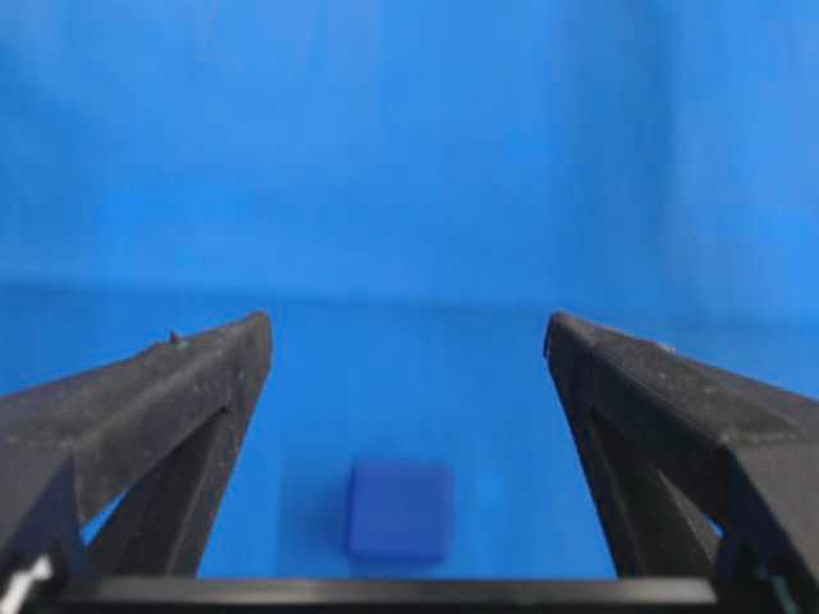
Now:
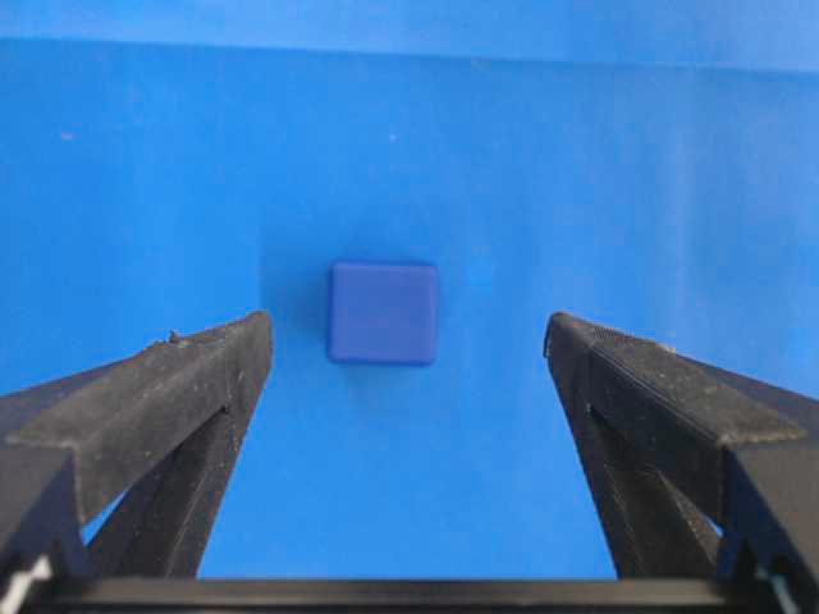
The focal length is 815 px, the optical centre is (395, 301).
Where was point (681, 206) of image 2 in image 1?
hidden
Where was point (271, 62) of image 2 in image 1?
[300, 288]
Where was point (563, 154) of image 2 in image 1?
hidden
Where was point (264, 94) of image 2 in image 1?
[292, 314]
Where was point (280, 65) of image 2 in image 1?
[308, 292]
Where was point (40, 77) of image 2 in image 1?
[94, 297]
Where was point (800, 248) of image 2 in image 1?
hidden
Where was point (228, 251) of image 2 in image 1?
[249, 453]
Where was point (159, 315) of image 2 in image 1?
hidden
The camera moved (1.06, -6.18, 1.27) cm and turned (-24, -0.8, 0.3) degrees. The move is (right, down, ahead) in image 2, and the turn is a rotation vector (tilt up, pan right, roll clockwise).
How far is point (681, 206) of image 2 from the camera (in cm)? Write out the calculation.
In image 1: hidden, so can't triangulate
Estimated depth ≈ 33.9 cm
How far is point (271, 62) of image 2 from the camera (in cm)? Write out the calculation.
In image 1: (300, 288)
Lens distortion: small
Without the rotation = (300, 288) rotated by (24, 0.8, -0.3) degrees = (302, -77)
Parallax in y = -77 - 62 = -139 px
Pixels from centre = -77 - 301 = -378 px
Depth = (focal length · move down - pixels from centre · move ahead) / parallax = (815 · (-6.18) - (-378) · 1.27) / (-139) = (-5036.7 - (-480.06)) / (-139) = -4556.64 / (-139) = 32.8 cm
